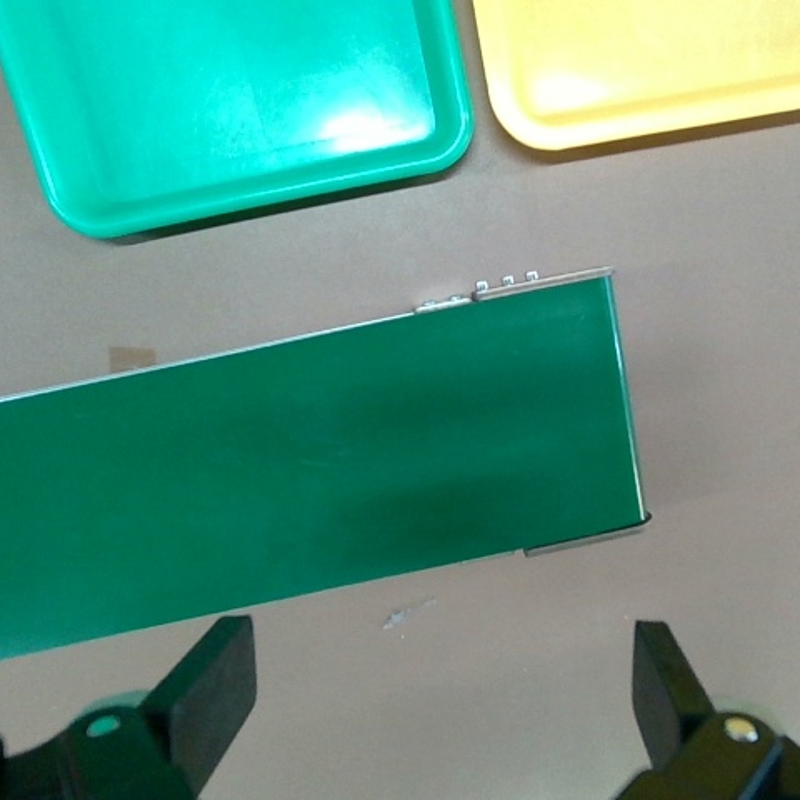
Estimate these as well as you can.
**How much distance separates the camera from the yellow tray located at x=582, y=70? Give it in centimeters. Answer in JSON.**
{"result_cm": 39.7}

**offset fingertips→the green tray located at x=172, y=112, gripper frame, all three axes
Give it in centimeters. Answer in JSON. Positive means right and up and forward.**
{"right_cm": -18.0, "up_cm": 20.8, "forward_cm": 24.9}

**on the wrist cam picture how far up or down is the yellow tray located at x=582, y=70 from where the fingers aim
Give it in centimeters. Answer in JSON. Positive means up.**
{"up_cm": 23.7}

**Left or right: which way must the jaws travel to line up with the yellow tray located at x=582, y=70? Answer in JSON.**
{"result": "right"}

